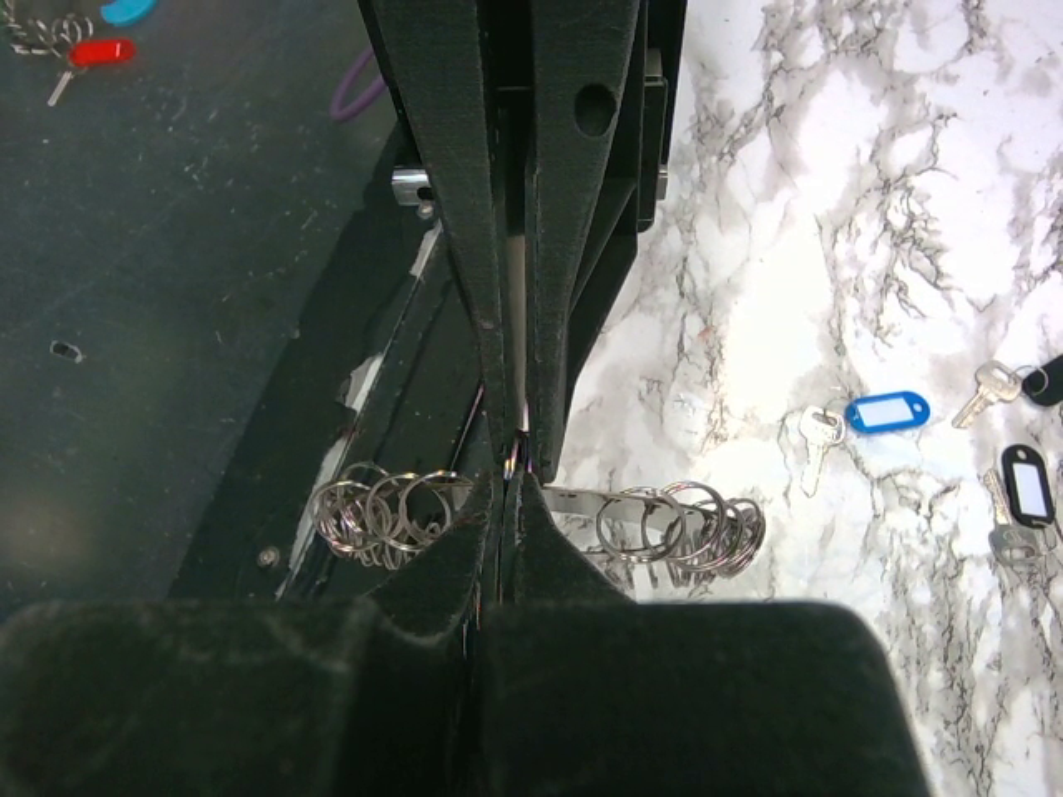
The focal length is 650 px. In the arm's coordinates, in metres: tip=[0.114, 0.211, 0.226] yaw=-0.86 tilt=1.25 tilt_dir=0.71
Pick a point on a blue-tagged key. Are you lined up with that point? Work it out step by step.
Blue-tagged key: pixel (891, 410)
Going straight down, the gripper lands at: (530, 589)
Offset right in the image: about 0.211 m
Offset up in the image: about 0.096 m
Image right, in the arm's axes = (cos(yaw), sin(yaw)) = (cos(-0.86), sin(-0.86)) = (0.652, -0.758)
Image up, in the arm's axes = (-sin(yaw), cos(yaw)) = (0.758, 0.652)
Move = offset right * image right + offset up * image up = 0.211 * (0.652, -0.758) + 0.096 * (0.758, 0.652) = (0.210, -0.097) m
Goal = tip + move = (0.114, 0.211) + (0.210, -0.097) = (0.324, 0.114) m
Length of the move = sqrt(0.210^2 + (-0.097)^2) = 0.231 m
Lined up (within 0.02 m)? 0.231 >= 0.02, so no
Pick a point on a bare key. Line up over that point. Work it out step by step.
Bare key: pixel (999, 382)
Going straight down, the gripper lands at: (530, 589)
Offset right in the image: about 0.279 m
Offset up in the image: about 0.113 m
Image right, in the arm's axes = (cos(yaw), sin(yaw)) = (cos(-0.86), sin(-0.86)) = (0.652, -0.758)
Image up, in the arm's axes = (-sin(yaw), cos(yaw)) = (0.758, 0.652)
Move = offset right * image right + offset up * image up = 0.279 * (0.652, -0.758) + 0.113 * (0.758, 0.652) = (0.268, -0.138) m
Goal = tip + move = (0.114, 0.211) + (0.268, -0.138) = (0.382, 0.073) m
Length of the move = sqrt(0.268^2 + (-0.138)^2) = 0.301 m
Lined up to begin with (within 0.02 m)? 0.301 >= 0.02, so no
